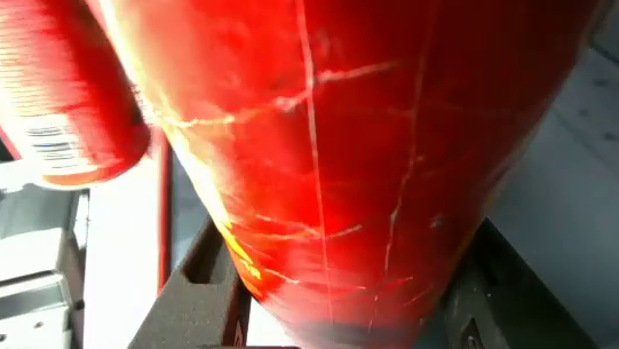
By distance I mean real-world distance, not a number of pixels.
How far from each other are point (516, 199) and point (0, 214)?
1.635 ft

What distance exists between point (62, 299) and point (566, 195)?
17.51 inches

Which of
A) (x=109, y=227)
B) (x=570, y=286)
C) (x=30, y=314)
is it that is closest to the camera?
(x=570, y=286)

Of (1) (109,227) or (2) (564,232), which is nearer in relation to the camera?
(2) (564,232)

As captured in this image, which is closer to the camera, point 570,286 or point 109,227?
point 570,286

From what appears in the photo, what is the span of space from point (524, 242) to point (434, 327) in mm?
82

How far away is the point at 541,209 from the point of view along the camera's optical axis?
240 millimetres

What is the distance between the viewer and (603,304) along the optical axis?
0.200 m

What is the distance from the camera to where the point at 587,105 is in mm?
259

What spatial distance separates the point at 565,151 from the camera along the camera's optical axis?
26.2cm

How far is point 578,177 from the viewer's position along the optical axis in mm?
249

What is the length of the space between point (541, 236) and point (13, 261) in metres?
0.460

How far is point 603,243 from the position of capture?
0.221 meters

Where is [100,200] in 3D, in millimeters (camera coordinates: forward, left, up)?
(458, 255, -32)

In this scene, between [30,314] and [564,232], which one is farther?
[30,314]

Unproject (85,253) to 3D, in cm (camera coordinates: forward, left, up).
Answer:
(41.3, 24.8, -8.7)

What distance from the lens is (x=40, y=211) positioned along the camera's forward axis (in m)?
0.408

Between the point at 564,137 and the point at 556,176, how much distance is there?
0.037m

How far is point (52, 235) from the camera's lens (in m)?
0.388

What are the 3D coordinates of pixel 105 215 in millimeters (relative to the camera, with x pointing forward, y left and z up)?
(446, 242, -49)

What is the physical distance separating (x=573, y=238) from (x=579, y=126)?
3.51 inches

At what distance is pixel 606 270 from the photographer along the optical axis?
0.691ft

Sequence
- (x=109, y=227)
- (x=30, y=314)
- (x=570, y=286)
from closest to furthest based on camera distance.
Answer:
(x=570, y=286) < (x=30, y=314) < (x=109, y=227)
